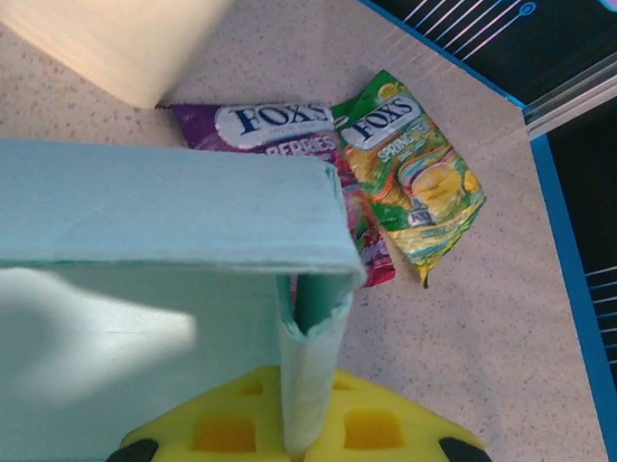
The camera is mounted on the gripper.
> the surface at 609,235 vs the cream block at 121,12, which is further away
The surface at 609,235 sits farther back.
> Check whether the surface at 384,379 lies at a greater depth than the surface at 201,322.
Yes.
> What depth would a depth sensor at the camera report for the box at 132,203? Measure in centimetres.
The camera is 6.0 cm from the box at 132,203.
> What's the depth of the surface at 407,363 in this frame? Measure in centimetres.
Estimated at 33.2 cm.
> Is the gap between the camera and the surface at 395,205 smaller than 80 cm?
Yes.
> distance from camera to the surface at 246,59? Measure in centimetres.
Roughly 34.9 cm.
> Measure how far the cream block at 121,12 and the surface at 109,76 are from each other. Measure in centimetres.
It's about 5.0 cm.
